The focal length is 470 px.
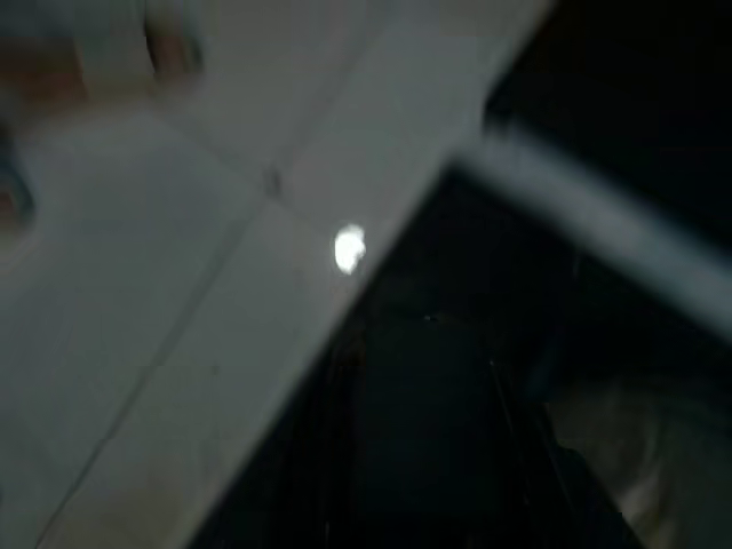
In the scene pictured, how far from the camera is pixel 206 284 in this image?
724mm

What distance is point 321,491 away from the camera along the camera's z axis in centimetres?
7.5

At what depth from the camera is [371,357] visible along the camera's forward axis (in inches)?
3.87

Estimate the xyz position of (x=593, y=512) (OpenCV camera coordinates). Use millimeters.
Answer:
(33, 35, 68)

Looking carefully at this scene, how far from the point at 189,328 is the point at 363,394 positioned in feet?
2.319

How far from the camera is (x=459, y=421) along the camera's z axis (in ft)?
0.275

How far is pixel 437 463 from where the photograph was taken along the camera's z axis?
0.078 metres

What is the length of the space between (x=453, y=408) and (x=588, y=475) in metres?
0.024

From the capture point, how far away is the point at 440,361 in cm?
9.6

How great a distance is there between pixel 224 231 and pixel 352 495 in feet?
2.251

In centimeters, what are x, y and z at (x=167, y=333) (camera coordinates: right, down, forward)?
(-32.5, 9.7, 74.4)

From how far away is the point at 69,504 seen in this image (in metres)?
0.820

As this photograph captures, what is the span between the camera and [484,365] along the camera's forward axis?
0.095 metres

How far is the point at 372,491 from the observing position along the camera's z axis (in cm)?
7.4

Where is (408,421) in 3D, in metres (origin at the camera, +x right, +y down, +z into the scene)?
(0.007, 0.027, 0.084)
